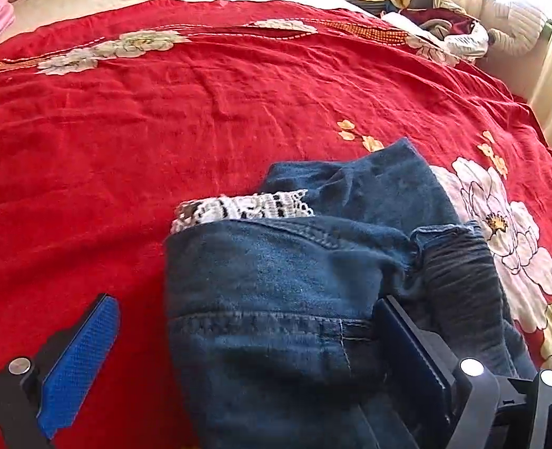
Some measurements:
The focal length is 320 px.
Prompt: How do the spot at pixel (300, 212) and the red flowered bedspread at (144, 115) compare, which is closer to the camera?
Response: the spot at pixel (300, 212)

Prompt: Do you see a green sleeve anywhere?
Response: no

